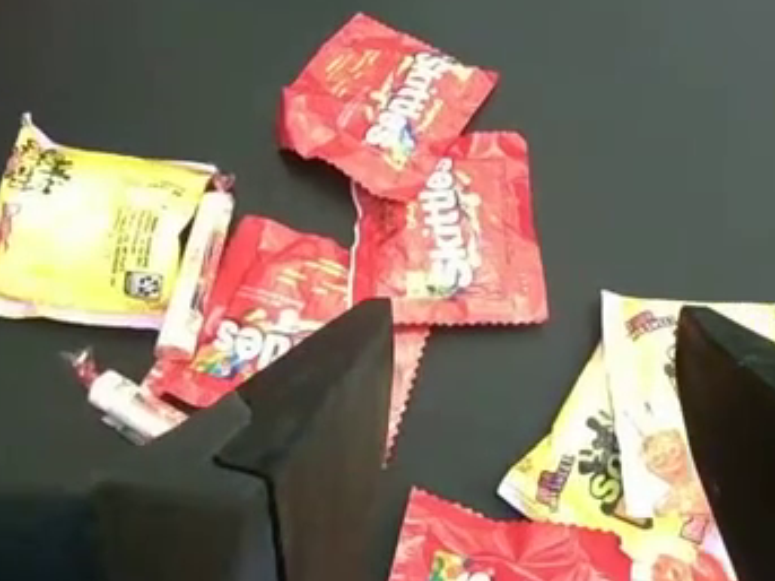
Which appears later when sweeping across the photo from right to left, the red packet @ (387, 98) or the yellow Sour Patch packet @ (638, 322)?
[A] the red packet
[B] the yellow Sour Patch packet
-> [A]
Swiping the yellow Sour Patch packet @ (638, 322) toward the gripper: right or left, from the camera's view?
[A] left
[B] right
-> [A]
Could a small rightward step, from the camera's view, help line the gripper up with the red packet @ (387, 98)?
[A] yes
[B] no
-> [B]
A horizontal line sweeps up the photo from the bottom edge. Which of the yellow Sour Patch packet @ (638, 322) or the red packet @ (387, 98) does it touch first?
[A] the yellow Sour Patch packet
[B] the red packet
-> [A]
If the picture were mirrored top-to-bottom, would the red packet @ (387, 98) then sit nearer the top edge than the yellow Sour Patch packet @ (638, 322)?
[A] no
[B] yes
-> [A]
